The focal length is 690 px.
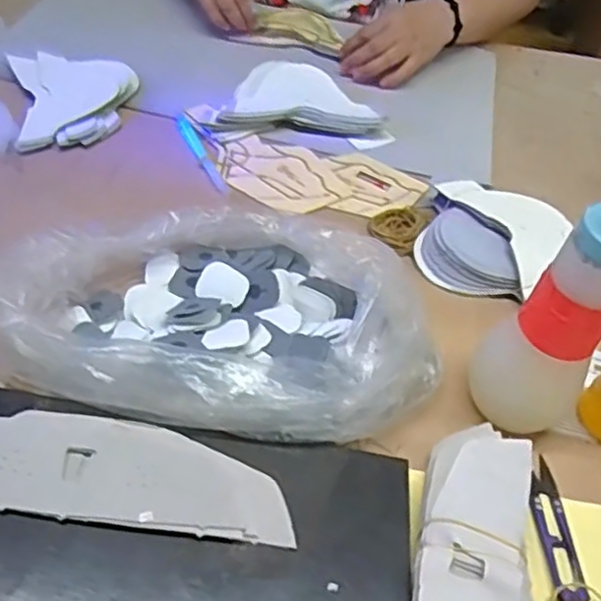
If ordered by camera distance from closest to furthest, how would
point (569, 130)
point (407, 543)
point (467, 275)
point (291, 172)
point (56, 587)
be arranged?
point (56, 587) < point (407, 543) < point (467, 275) < point (291, 172) < point (569, 130)

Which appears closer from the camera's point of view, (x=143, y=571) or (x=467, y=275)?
(x=143, y=571)

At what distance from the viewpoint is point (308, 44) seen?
83.6 centimetres

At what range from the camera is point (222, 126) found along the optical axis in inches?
27.54

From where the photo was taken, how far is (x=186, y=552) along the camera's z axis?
1.282 ft

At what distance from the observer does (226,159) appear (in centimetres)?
67.2

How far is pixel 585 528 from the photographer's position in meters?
0.46

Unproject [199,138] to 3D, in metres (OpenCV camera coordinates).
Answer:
(-0.103, -0.164, 0.688)

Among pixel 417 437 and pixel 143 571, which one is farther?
pixel 417 437

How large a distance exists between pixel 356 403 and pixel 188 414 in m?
0.11

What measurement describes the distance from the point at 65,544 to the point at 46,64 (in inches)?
21.34

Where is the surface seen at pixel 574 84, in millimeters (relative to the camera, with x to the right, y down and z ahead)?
(341, -270, 867)

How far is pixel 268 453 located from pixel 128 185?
13.04 inches

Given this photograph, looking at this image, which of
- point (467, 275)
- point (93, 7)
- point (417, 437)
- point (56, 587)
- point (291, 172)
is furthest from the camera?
point (93, 7)

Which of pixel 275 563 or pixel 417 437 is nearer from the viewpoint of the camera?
pixel 275 563

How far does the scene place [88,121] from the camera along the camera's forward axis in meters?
0.68

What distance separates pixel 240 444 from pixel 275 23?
0.59m

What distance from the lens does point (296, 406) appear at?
0.43 meters

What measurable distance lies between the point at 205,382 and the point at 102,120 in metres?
0.37

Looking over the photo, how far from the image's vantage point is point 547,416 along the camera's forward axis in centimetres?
49.7

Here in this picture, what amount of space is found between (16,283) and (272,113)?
345 millimetres

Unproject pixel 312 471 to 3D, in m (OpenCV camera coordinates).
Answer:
(0.007, 0.106, 0.434)

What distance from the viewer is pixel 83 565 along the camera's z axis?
0.38 m
